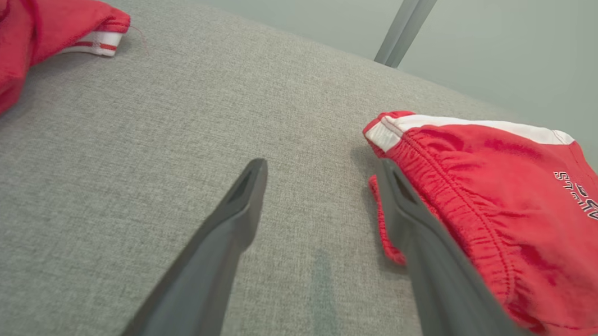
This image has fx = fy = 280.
So how far away from us is pixel (423, 95) in this picture? 299 millimeters, roughly.
What distance separates pixel (483, 12) from the camera? Looks like 514 millimeters.
Work out which of pixel (69, 17) and pixel (76, 204) is closer to the camera. pixel (76, 204)
Pixel (76, 204) and pixel (13, 128): distance? About 58 millimeters, straight-line.
Would you say pixel (354, 73) sits under 400 millimeters away from the camera? Answer yes or no. Yes
Distance of pixel (13, 128) from the lens? 135 millimeters.
